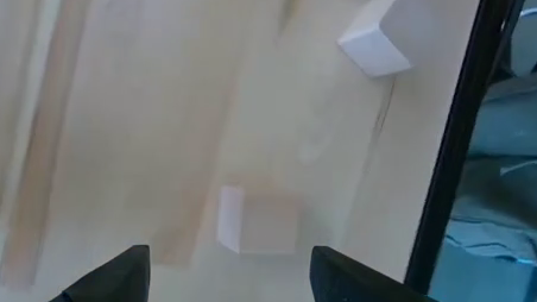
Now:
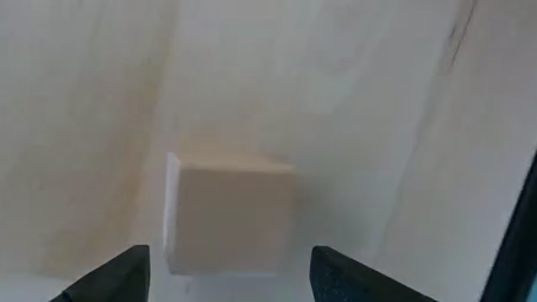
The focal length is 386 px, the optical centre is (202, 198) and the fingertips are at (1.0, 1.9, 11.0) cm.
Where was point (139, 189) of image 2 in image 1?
[205, 207]
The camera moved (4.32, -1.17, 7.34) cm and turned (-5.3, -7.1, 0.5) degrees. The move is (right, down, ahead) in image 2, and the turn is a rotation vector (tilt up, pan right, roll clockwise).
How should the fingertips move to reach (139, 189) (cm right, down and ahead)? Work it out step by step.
Same point in image 1: (205, 207)
Lens distortion: small
With the camera's turn undone = (205, 207) rotated by (5.3, 7.1, -0.5) degrees = (253, 171)
Parallax in x = 253 - 139 = 114 px
Pixels from centre = 253 - 202 = 51 px
Depth = (focal length × move right - pixels from centre × move ahead) / parallax = (386 × 4.32 - 51 × 7.34) / 114 = (1667.52 - 374.34) / 114 = 1293.18 / 114 = 11.3 cm
Right of the camera = (x - centre x) × depth / focal length = (139 - 202) × 11.3 / 386 = -1.8 cm
Down from the camera = (y - centre y) × depth / focal length = (189 - 198) × 11.3 / 386 = -0.3 cm
Offset = (right, down, depth) - fingertips = (-1.8, -0.3, 11.3) - (1.0, 1.9, 11.0) = (-2.8, -2.2, 0.3) cm
Between the fingers? no
